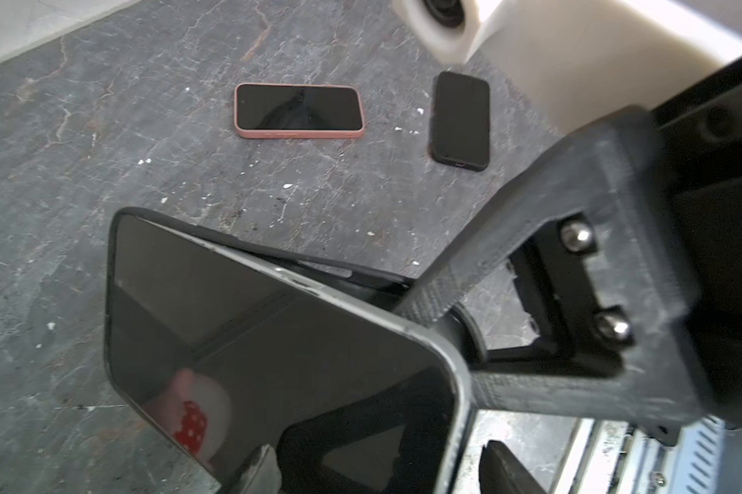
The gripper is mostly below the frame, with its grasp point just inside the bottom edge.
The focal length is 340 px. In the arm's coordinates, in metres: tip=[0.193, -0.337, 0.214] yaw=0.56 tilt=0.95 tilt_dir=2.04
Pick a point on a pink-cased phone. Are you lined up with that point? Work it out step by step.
Pink-cased phone: pixel (287, 134)
Where the gripper would land if lowered vertically: (378, 467)
Gap right in the picture ≈ -0.083 m
Gap up in the picture ≈ 0.320 m
Picture right, in the arm's axes = (cos(yaw), sin(yaw)) = (cos(0.56), sin(0.56)) = (0.847, 0.531)
Picture up, in the arm's axes = (-sin(yaw), cos(yaw)) = (-0.531, 0.847)
Move = gap right · picture right + gap up · picture up = -0.083 · (0.847, 0.531) + 0.320 · (-0.531, 0.847) = (-0.240, 0.227) m
Goal = tip + move = (0.193, -0.337) + (-0.240, 0.227) = (-0.047, -0.110) m
Length of the move = √((-0.240)² + 0.227²) = 0.330 m
Lined up (within 0.02 m)? 0.330 ≥ 0.02, so no
